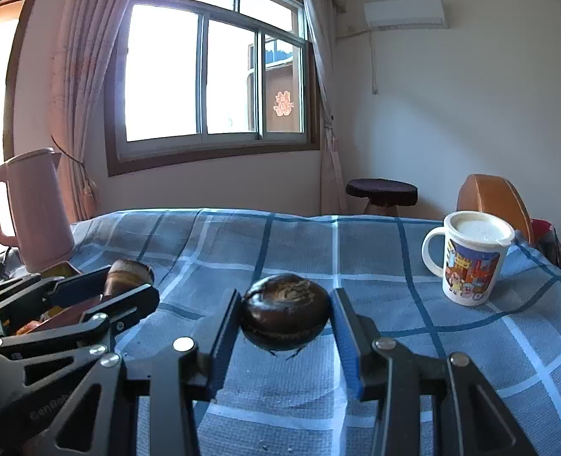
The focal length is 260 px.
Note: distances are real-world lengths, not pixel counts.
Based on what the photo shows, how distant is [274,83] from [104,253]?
2026 mm

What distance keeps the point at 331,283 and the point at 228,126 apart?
162.3 cm

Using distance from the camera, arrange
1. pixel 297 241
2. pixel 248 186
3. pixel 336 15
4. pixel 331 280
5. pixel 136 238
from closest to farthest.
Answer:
pixel 331 280 → pixel 297 241 → pixel 136 238 → pixel 248 186 → pixel 336 15

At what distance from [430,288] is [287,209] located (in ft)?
6.315

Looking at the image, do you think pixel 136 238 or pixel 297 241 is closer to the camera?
pixel 297 241

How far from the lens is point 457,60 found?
4.932 ft

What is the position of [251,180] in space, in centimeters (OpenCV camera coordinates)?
(-20.6, -34.2, 181.1)

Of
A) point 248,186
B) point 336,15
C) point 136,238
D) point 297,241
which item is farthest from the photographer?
point 336,15

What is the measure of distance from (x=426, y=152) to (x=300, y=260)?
224.8 cm

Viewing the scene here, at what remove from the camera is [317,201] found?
256.1 cm

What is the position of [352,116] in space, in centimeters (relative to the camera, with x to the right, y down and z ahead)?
(73.6, -114.1, 237.6)

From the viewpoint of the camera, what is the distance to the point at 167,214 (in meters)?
0.445

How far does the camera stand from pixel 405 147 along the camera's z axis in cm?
213.8

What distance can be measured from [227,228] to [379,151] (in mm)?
2314

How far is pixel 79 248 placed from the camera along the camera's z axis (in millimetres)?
418

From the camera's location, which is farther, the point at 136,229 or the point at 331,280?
the point at 136,229

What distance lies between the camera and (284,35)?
1.732 m

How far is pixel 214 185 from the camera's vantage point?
1.561 meters

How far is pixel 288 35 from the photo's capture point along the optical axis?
177.0cm

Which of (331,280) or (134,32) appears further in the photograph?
(134,32)

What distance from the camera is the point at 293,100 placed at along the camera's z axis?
2180 millimetres

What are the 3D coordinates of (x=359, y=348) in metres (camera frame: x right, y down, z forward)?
(0.025, 0.038, 0.072)

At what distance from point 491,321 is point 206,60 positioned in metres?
1.769
